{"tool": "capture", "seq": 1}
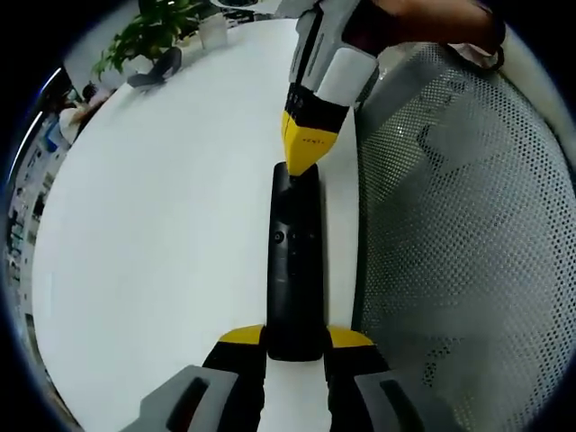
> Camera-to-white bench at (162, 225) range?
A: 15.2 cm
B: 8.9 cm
A
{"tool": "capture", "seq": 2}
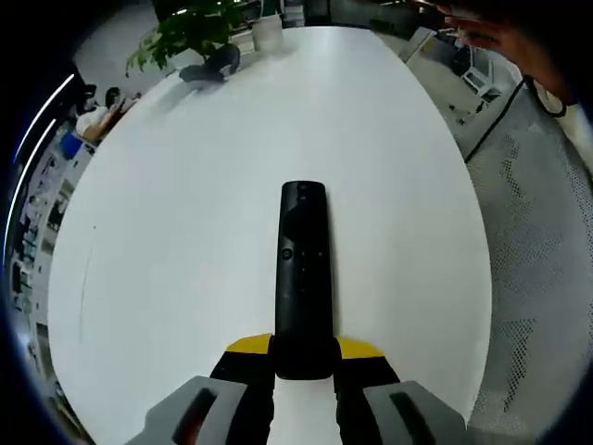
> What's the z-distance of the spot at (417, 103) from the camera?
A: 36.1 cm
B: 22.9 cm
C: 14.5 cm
B
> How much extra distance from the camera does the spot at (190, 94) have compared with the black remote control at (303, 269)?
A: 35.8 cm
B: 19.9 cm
B
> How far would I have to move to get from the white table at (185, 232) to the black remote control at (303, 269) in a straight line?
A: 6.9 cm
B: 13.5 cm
B
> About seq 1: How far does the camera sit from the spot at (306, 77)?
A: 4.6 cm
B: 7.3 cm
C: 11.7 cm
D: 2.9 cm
B
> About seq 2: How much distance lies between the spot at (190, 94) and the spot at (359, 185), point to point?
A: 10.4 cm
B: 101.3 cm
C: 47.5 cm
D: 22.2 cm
C
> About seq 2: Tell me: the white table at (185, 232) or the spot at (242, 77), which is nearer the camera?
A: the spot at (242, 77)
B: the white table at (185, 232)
B
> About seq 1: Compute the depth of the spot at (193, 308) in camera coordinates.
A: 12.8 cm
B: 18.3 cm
A
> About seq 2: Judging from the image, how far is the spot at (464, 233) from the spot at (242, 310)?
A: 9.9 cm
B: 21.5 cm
B
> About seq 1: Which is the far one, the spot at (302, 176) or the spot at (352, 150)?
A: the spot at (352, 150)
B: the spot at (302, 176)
A
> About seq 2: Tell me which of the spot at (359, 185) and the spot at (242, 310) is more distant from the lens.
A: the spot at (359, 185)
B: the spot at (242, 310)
A
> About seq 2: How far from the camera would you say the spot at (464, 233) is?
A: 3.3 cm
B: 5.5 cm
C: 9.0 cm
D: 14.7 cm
D
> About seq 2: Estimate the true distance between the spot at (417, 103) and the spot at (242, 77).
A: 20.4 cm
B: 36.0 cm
B
